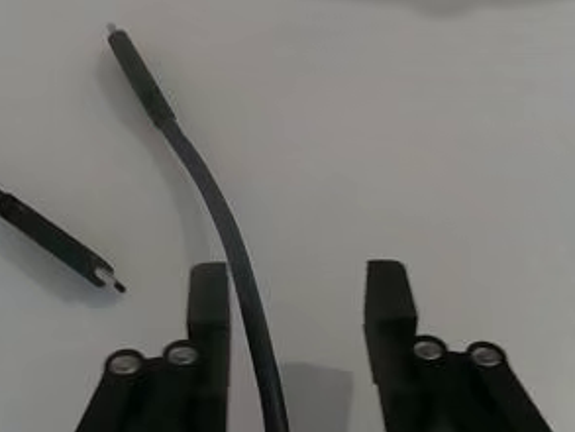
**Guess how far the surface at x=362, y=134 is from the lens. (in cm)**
22.3

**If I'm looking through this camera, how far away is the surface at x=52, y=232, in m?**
0.195

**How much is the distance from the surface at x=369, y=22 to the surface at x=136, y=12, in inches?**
3.0

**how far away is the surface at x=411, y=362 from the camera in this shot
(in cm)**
15.4

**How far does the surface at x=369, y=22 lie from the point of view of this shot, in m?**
0.249

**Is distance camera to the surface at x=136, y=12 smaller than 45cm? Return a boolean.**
True

